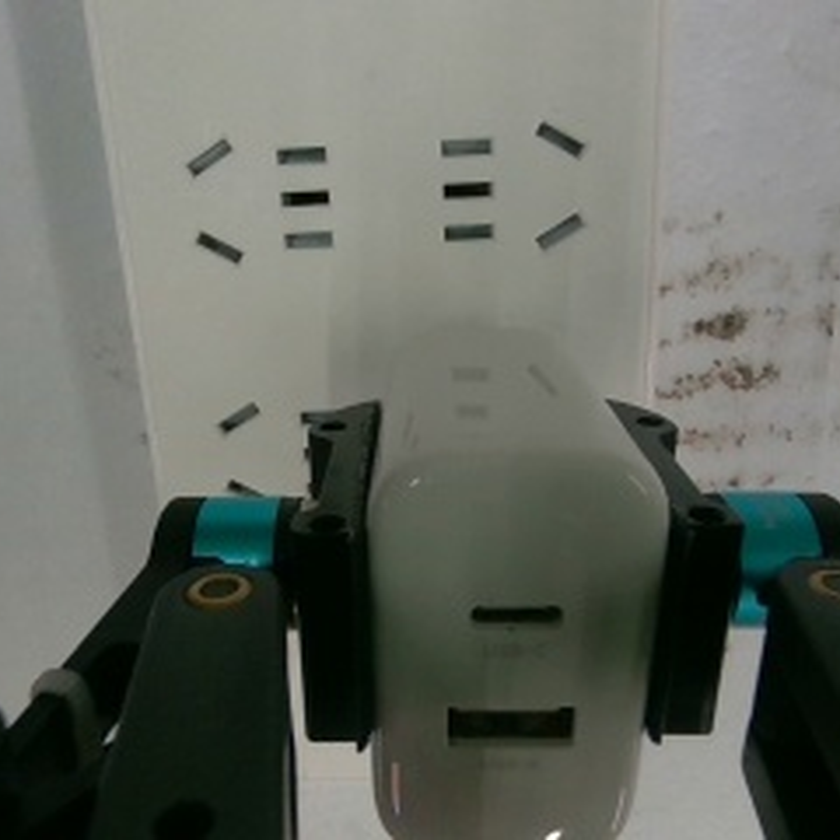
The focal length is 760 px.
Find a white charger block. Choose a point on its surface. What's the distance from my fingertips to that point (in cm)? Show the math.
Where the fingertips would meet: at (465, 463), depth: about 11.2 cm
White charger block: at (516, 498), depth: about 7.3 cm
Forward = object depth - fingertip depth = 7.3 - 11.2 = -3.9 cm
Right of the fingertips: about 0.2 cm
Down from the fingertips: about 0.1 cm
Straight-line distance = sqrt(forward^2 + right^2 + down^2) = sqrt((-3.9)^2 + 0.2^2 + 0.1^2) = 3.9 cm
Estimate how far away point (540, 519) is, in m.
0.074
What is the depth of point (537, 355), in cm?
11.7
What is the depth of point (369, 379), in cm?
12.6
